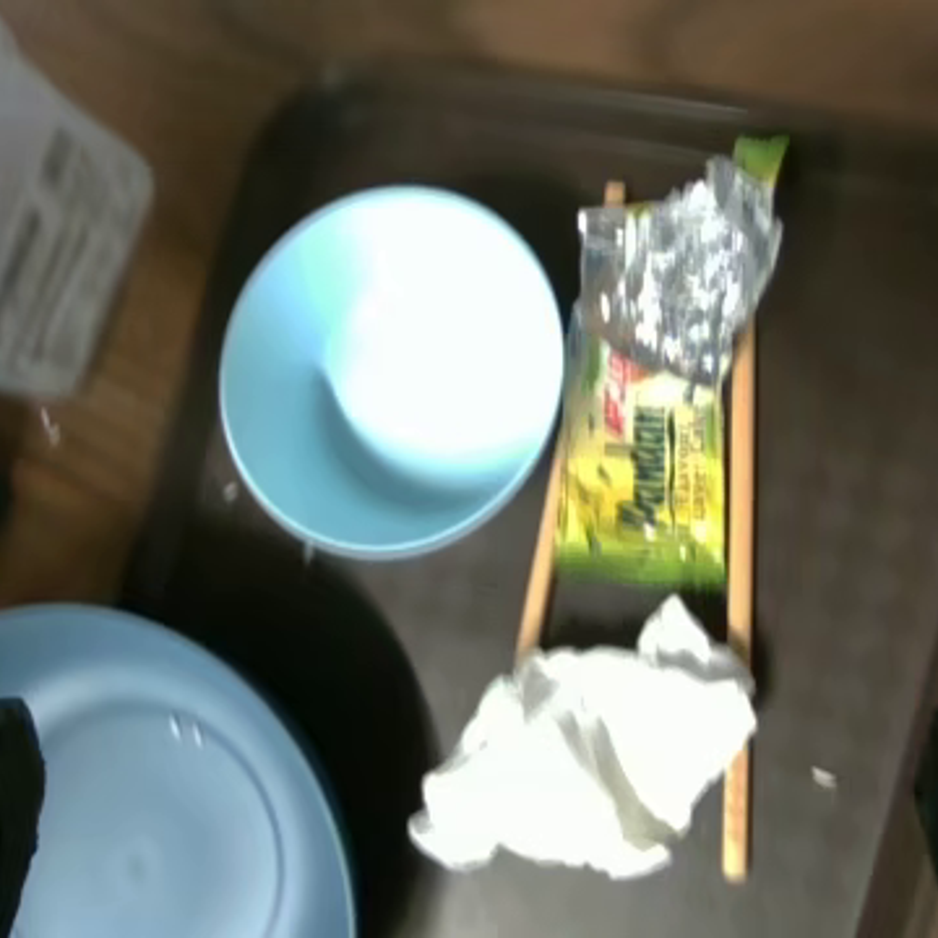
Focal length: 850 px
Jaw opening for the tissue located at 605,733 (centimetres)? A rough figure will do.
~7 centimetres.
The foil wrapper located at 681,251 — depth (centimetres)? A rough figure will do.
~27 centimetres.
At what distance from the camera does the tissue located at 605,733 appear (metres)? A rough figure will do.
~0.27 metres.
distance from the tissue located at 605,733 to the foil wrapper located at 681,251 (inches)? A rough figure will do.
~6 inches.
